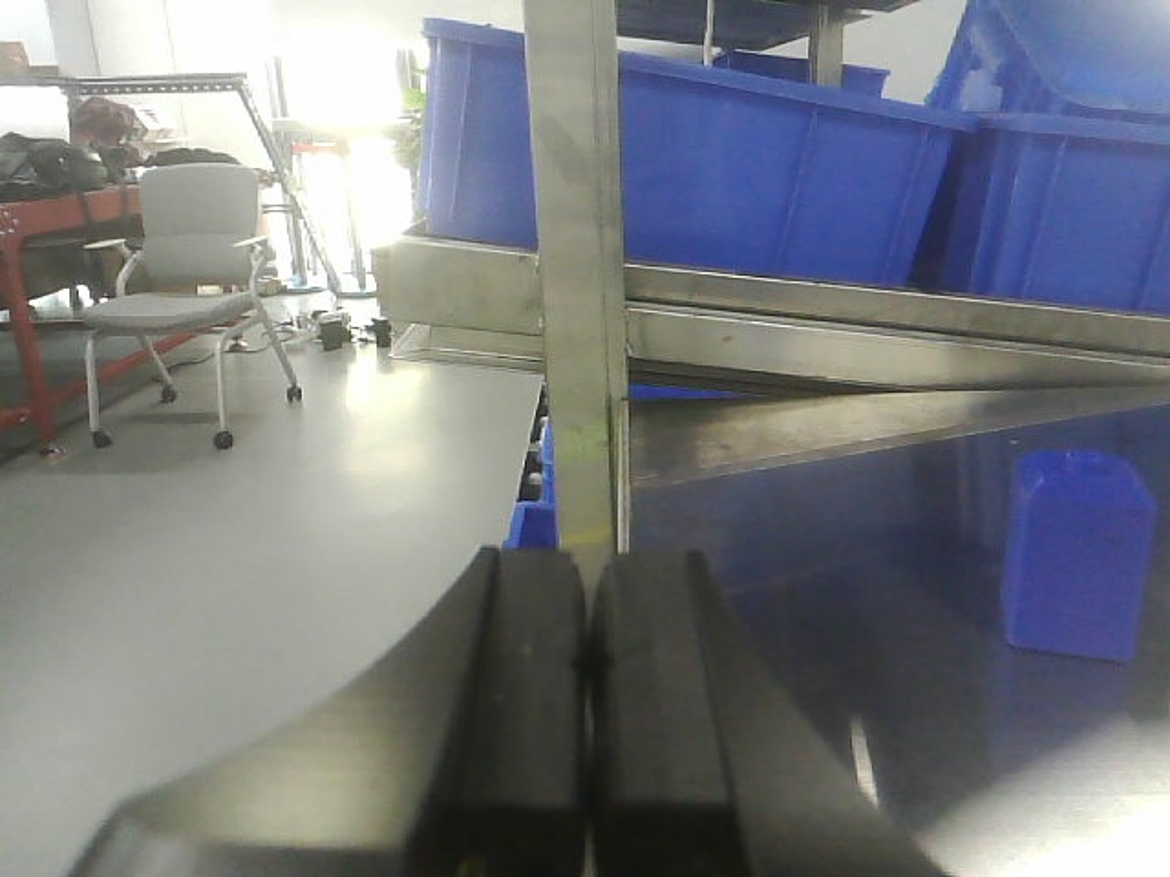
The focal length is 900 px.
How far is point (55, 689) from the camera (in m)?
1.588
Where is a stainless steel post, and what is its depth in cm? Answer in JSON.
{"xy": [571, 35], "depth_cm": 60.6}
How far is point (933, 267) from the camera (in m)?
0.838
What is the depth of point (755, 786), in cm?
7.0
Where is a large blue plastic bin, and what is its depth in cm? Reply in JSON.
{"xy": [754, 174], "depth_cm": 78.0}
